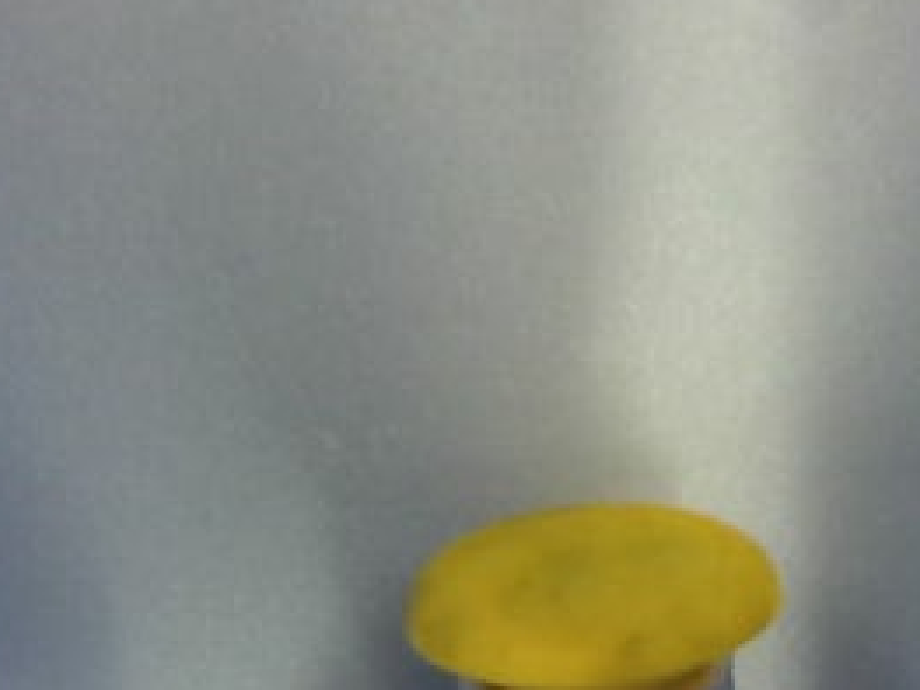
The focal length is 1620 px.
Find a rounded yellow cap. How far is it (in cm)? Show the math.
Pixel: (589, 600)
Opposite edges: (407, 604), (778, 604)
Span in the image = 778 - 407 = 371 px
True span ≈ 4.0 cm
Distance from the camera = focal length * true span / span in the image = 1620 * 4.0 / 371 = 17.5 cm
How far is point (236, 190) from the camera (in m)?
0.182
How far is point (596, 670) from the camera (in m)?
0.160
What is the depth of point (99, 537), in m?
0.195
